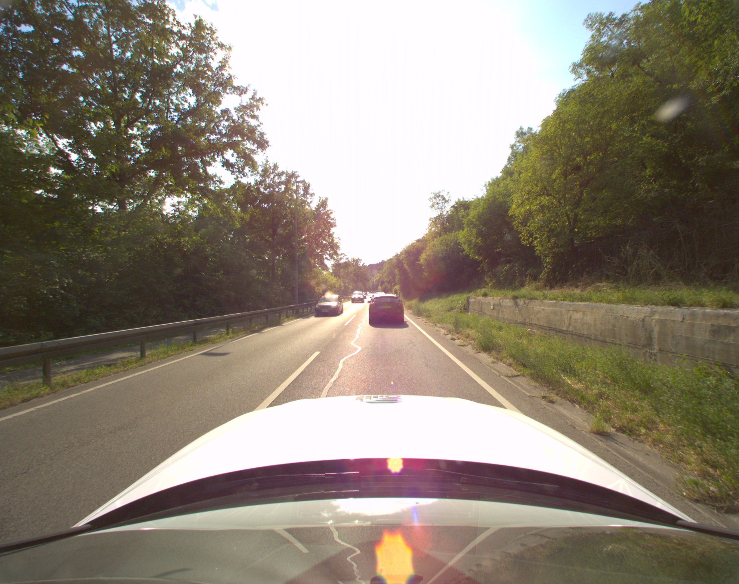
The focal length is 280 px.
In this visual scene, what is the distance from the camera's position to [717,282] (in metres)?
5.31

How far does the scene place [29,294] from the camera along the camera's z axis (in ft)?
28.0

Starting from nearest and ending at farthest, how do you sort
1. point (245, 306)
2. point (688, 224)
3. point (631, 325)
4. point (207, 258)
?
1. point (631, 325)
2. point (688, 224)
3. point (207, 258)
4. point (245, 306)

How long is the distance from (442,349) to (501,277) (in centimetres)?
985

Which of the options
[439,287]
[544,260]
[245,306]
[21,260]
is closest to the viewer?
[21,260]

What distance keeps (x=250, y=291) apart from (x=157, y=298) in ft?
27.7

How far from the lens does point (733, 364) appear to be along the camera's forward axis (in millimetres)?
3633

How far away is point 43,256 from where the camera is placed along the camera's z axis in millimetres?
7761

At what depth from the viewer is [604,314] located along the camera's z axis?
5701 mm

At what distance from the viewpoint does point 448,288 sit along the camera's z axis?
30.2 m

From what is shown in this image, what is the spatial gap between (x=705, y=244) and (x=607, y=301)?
2331 millimetres

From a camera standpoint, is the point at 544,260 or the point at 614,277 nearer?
the point at 614,277

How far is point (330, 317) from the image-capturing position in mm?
18083

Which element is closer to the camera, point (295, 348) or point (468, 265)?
point (295, 348)

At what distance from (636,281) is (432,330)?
6.17 meters

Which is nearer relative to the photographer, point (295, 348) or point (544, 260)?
point (295, 348)

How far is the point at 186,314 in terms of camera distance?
12.9 meters

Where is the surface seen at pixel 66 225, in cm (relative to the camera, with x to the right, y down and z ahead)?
(-1070, -223, 959)

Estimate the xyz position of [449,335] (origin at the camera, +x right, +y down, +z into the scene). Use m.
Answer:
(2.59, 1.54, 9.54)

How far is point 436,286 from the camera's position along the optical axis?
101 feet

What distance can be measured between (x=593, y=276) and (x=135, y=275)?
17715 mm

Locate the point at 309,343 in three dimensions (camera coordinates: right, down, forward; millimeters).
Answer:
(-1994, 1607, 8502)

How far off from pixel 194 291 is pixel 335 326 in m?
7.40
